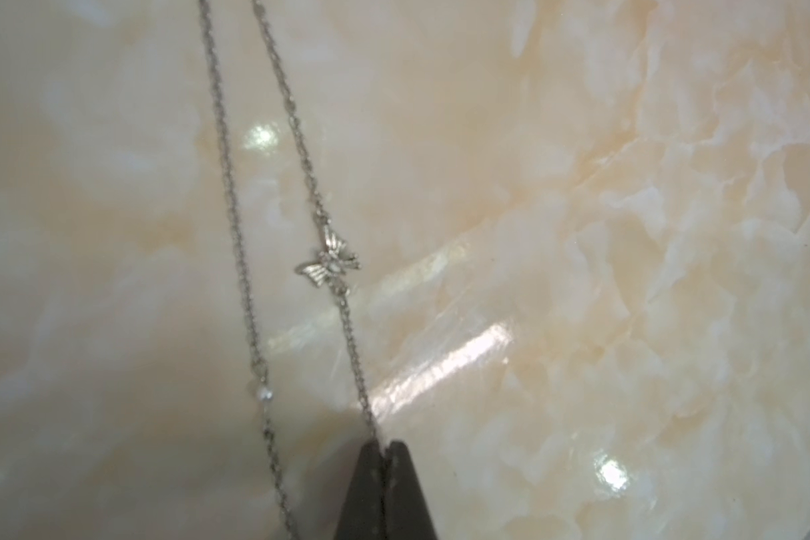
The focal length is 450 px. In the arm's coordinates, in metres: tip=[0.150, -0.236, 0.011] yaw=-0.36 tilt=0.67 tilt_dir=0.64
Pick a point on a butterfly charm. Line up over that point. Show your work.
Butterfly charm: pixel (327, 261)
Going straight down, the gripper lands at: (378, 460)
Error right in the image ≈ -0.011 m
Error up in the image ≈ 0.042 m
Image right, in the arm's axes = (cos(yaw), sin(yaw)) = (cos(-0.36), sin(-0.36)) = (0.936, -0.352)
Image up, in the arm's axes = (-sin(yaw), cos(yaw)) = (0.352, 0.936)
Move = error right * image right + error up * image up = -0.011 * (0.936, -0.352) + 0.042 * (0.352, 0.936) = (0.004, 0.043) m
New position = tip + move = (0.150, -0.236) + (0.004, 0.043) = (0.154, -0.193) m
Distance to move = sqrt(0.004^2 + 0.043^2) = 0.043 m
Lined up already (within 0.02 m)? 0.043 >= 0.02, so no
